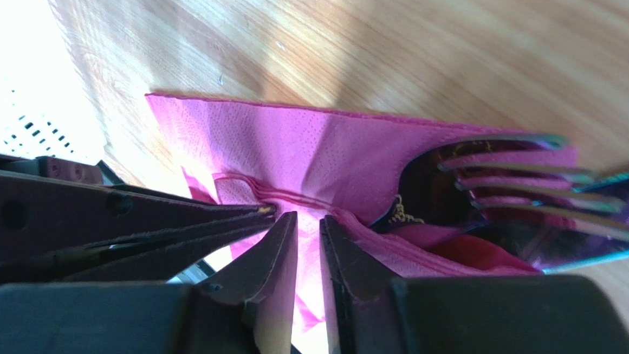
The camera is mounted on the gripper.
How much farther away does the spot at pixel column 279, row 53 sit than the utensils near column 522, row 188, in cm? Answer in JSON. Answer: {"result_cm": 3}
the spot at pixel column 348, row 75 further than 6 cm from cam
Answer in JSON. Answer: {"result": true}
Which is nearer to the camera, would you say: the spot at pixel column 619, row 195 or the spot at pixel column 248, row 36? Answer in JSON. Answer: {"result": "spot at pixel column 619, row 195"}
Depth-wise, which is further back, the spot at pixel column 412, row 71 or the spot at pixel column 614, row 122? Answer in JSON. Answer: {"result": "spot at pixel column 412, row 71"}
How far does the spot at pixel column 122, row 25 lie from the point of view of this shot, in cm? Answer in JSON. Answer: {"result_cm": 17}
